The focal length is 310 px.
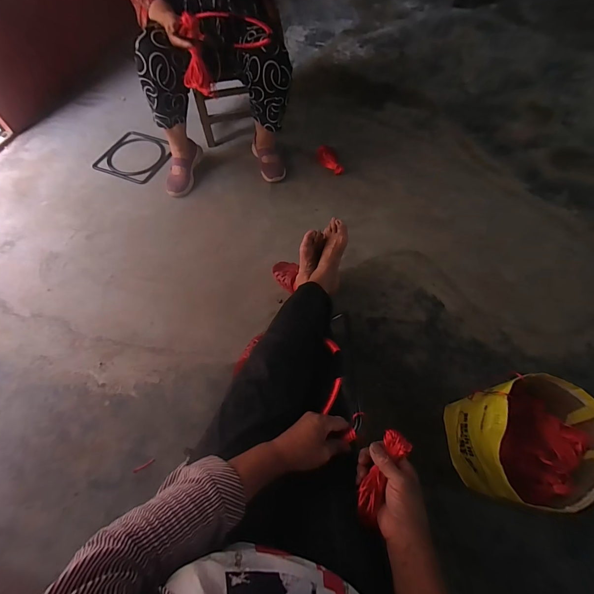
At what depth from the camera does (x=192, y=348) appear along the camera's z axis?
92.8 centimetres

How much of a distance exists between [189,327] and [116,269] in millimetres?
358

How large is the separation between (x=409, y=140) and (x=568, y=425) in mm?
1202

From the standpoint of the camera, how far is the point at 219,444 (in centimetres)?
47.0

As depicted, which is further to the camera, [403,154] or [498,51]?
[498,51]

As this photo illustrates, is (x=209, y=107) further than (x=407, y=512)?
Yes

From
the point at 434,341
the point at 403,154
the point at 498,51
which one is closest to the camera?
the point at 434,341

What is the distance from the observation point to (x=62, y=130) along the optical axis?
1.39 meters

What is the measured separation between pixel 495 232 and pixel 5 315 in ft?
5.52

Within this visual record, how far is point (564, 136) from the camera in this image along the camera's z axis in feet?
4.35

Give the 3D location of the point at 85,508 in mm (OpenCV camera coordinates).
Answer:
(-500, 499, 746)

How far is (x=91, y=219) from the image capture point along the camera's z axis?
1.16 m

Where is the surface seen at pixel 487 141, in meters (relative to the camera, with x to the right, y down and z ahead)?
(0.858, -0.703, 1.402)

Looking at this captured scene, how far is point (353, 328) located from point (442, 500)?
0.48 metres

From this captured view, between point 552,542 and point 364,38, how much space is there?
2279 mm

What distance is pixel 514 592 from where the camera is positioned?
0.65 metres

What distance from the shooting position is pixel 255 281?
3.395 ft

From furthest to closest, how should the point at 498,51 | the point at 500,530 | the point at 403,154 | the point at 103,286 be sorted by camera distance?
the point at 498,51
the point at 403,154
the point at 103,286
the point at 500,530

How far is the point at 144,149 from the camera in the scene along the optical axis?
1313mm

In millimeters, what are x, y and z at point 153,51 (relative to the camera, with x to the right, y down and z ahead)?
(-388, -663, 838)

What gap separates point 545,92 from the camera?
4.768 ft

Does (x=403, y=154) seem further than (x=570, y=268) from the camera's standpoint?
Yes

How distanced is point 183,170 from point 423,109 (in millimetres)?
1106
